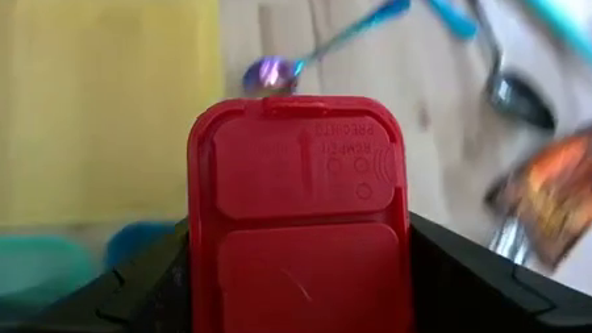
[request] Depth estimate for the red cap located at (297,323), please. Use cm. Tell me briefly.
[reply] Estimated at 8.6 cm.
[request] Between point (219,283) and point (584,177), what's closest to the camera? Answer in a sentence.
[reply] That would be point (219,283).
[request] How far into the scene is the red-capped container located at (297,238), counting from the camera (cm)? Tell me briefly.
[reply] 8.7 cm, roughly.
